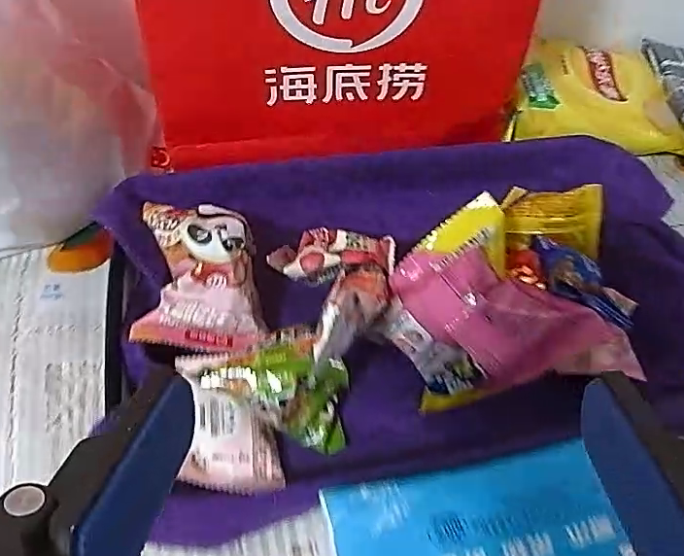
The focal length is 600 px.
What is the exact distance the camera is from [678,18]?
18.62 inches

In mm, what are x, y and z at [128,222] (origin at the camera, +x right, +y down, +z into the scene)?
(-127, -31, 339)

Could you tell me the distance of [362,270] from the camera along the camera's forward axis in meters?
0.313

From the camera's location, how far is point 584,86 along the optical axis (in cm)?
41.9

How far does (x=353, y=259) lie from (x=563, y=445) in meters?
0.142

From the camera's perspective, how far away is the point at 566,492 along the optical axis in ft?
0.756

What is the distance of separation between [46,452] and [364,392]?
0.590ft

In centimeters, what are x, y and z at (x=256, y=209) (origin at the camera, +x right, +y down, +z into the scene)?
(-5.5, -4.3, 37.8)

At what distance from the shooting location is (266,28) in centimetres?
29.9

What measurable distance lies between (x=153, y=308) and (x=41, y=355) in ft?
0.266

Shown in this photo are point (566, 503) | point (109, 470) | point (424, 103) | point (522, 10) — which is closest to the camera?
point (109, 470)

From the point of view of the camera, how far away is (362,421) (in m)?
0.308

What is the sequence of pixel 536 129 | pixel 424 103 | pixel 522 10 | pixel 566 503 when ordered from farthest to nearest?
1. pixel 536 129
2. pixel 424 103
3. pixel 522 10
4. pixel 566 503

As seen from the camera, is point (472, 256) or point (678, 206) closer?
point (472, 256)

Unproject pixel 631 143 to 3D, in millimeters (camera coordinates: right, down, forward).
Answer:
(224, -102, 418)

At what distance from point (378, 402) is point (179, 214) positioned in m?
0.146

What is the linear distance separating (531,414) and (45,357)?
278 mm

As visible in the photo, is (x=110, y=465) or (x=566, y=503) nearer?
(x=110, y=465)

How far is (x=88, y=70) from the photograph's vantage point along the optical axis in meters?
0.331

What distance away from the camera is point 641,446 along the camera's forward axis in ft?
0.282

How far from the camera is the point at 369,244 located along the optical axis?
32.2 centimetres

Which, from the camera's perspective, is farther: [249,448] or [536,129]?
[536,129]

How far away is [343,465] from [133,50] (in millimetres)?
318
